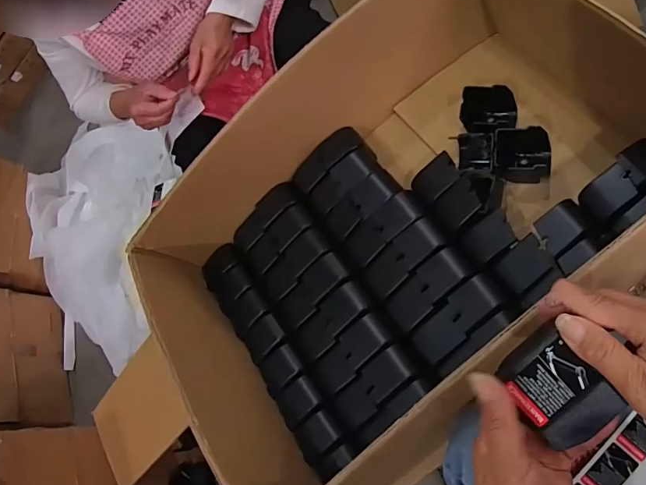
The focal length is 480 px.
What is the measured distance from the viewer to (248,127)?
68.9cm

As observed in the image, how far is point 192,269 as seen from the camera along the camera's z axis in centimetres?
82.6

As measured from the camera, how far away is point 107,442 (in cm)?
102.4

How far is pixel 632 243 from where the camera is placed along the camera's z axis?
0.365 m

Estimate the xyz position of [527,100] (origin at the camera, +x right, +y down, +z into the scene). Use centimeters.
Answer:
(30.1, -23.5, 68.3)

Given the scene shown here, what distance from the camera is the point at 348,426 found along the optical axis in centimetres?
60.9

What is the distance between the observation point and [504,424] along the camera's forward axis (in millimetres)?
240

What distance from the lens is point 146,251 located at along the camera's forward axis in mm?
742

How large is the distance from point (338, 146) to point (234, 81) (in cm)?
24.5

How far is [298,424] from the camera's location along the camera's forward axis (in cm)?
65.3

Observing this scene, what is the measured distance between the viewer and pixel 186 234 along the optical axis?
2.527 ft

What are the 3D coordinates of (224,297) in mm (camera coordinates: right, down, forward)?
(-168, 86, 800)

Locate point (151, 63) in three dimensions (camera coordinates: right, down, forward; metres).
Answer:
(-0.327, -0.328, 0.791)
